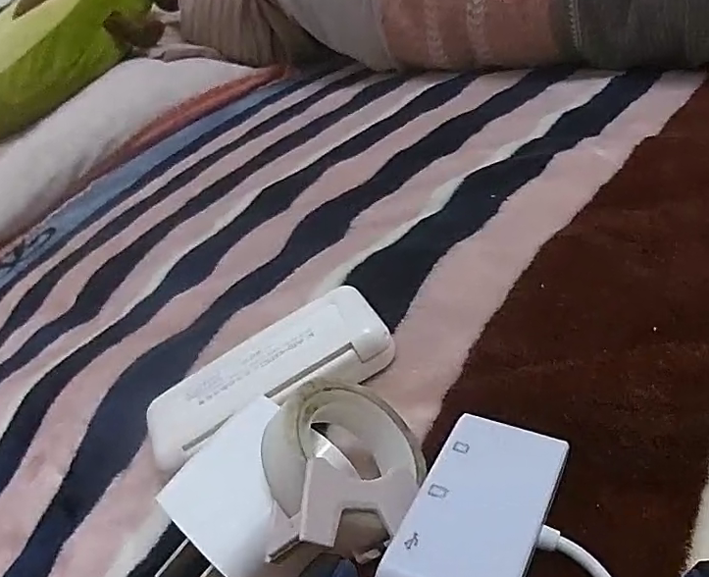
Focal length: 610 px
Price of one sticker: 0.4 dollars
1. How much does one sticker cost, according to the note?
One sticker costs 0.4 dollars.
2. From where the camera is, is the white flat case located at (269, 375) the more distant one compared to the white plug adapter located at (220, 522)? (Y/N)
Y
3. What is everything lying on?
The things are lying on a soft blanket with wavy pink, navy and white stripes and a brown area.
4. Depth reading at the white USB hub located at (475, 522) (m)?
0.112
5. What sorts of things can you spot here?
White USB hub, tape roll, other white gadgets, blanket, green plush-looking item
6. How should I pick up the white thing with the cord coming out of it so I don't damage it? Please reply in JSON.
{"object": "white device with a cord", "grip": "hold it gently by the sides of its body", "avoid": "pulling or sharply bending the cord"}
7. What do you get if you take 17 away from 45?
28
8. what is distance of the tape roll located at (337, 453) to the camera
(Unit: m)
0.143
